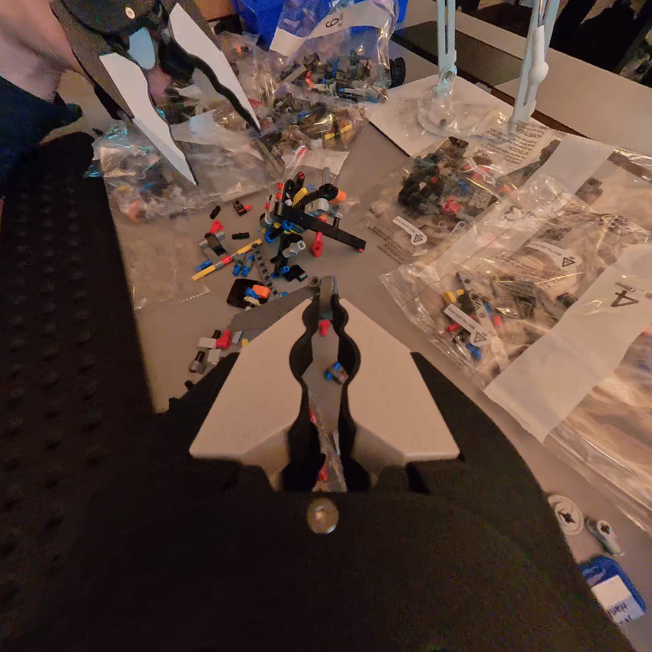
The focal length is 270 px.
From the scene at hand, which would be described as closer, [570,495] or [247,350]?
[247,350]

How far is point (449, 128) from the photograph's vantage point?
323 millimetres

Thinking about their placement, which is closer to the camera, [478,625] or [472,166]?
[478,625]

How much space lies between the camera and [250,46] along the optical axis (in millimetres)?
442

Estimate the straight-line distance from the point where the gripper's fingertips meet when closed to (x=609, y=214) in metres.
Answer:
0.255

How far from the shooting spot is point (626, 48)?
126.2cm

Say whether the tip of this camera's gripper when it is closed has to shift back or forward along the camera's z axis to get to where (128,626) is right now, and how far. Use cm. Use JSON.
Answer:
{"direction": "back", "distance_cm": 11.5}

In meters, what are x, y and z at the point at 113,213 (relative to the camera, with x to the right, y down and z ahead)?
(-0.228, -0.121, 0.293)

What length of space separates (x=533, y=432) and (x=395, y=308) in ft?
0.394

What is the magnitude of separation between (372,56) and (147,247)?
1.281 ft

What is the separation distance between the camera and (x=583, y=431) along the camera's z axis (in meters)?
0.162

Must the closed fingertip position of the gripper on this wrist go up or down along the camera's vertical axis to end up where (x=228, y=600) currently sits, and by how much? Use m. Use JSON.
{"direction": "down", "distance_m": 0.055}

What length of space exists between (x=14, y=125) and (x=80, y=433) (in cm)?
33.4

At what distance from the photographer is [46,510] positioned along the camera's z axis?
149 mm

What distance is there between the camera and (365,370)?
0.286 feet

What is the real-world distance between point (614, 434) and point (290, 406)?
0.200 metres

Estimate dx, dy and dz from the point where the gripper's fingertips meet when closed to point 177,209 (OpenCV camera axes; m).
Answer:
(-0.155, -0.107, 0.134)

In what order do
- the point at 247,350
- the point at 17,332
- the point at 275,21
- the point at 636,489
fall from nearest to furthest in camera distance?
the point at 247,350, the point at 636,489, the point at 17,332, the point at 275,21

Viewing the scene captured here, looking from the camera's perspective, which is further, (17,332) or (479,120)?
(479,120)

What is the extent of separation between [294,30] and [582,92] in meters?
0.420

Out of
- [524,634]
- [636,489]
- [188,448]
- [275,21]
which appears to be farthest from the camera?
[275,21]

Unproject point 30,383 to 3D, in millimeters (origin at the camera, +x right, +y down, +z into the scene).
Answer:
(-200, 39, 185)

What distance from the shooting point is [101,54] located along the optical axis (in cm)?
21.6

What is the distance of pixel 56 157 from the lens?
317 mm

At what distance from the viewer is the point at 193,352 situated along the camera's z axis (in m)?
0.213

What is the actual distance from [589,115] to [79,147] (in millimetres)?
619

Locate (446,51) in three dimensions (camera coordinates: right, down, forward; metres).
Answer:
(0.151, -0.345, 0.343)
